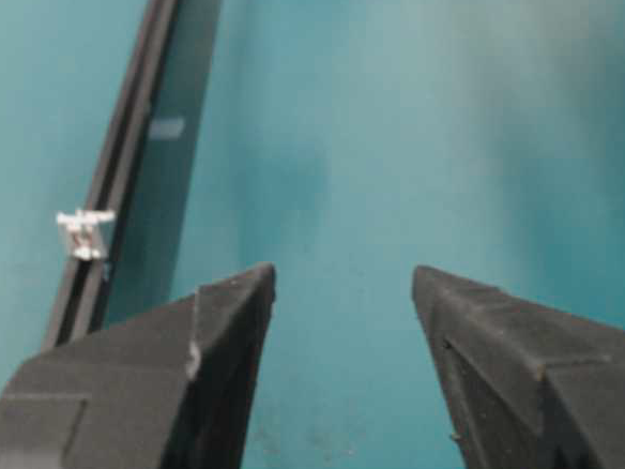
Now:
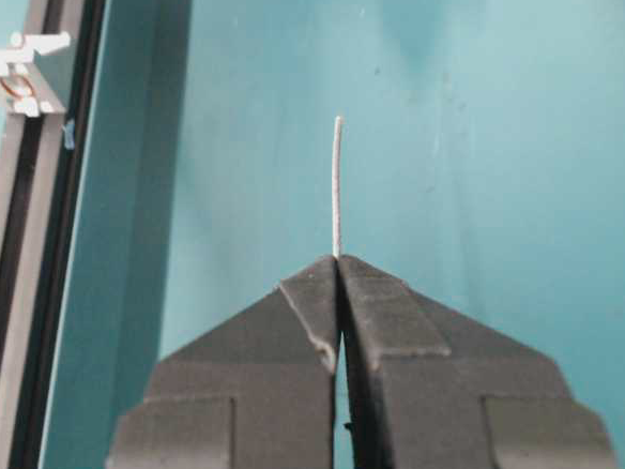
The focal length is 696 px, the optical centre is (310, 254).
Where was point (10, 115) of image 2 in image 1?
[71, 258]
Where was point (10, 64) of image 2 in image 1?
[82, 224]
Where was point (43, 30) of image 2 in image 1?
[97, 209]
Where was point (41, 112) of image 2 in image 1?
[91, 257]
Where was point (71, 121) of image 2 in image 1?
[109, 263]
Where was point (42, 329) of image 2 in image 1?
hidden
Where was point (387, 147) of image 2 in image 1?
[312, 298]
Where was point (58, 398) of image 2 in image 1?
hidden
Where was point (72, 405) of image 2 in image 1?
hidden
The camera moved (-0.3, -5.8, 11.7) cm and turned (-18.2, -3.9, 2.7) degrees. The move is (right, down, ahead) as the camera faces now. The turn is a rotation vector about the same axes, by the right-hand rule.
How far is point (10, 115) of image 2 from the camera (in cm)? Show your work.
In image 1: (71, 258)
Lens distortion: small
Corrected for the turn = (71, 258) rotated by (18.2, 3.9, -2.7) degrees = (108, 43)
Disparity in x = 108 - 10 = 98 px
Pixels from centre = 108 - 310 = -202 px
Depth = (focal length × move right - pixels from centre × move ahead) / disparity = (696 × (-0.3) - (-202) × 11.7) / 98 = (-208.8 - (-2363.4)) / 98 = 2154.6 / 98 = 22.0 cm
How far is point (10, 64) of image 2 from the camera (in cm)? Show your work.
In image 1: (82, 224)
Lens distortion: small
Corrected for the turn = (82, 224) rotated by (18.2, 3.9, -2.7) degrees = (114, 5)
Disparity in x = 114 - 10 = 104 px
Pixels from centre = 114 - 310 = -196 px
Depth = (focal length × move right - pixels from centre × move ahead) / disparity = (696 × (-0.3) - (-196) × 11.7) / 104 = (-208.8 - (-2293.2)) / 104 = 2084.4 / 104 = 20.0 cm
